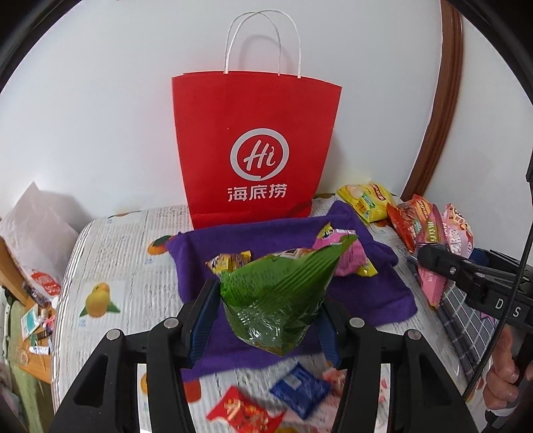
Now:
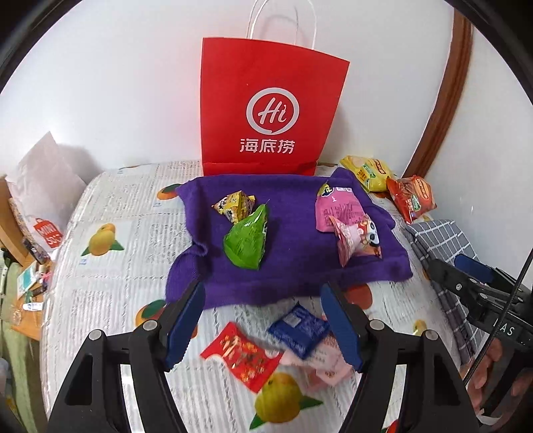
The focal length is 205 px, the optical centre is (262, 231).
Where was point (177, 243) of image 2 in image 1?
[172, 306]
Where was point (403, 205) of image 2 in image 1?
[405, 232]
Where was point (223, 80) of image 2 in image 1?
[201, 126]
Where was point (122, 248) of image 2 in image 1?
[118, 310]
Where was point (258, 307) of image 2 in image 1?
[259, 370]
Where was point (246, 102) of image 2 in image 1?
[229, 148]
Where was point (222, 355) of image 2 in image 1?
[227, 418]
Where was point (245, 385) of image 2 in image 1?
out of view
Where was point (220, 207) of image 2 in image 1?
[213, 266]
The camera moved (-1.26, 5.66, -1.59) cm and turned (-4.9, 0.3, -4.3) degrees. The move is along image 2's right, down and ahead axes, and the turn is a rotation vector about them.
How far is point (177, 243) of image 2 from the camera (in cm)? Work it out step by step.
Same point in image 1: (172, 306)
Lens distortion: too large to triangulate
Depth by eye ≈ 28.3 cm
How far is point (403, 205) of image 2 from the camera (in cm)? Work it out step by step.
Same point in image 1: (405, 232)
Lens distortion: too large to triangulate
Depth by eye ≈ 39.5 cm
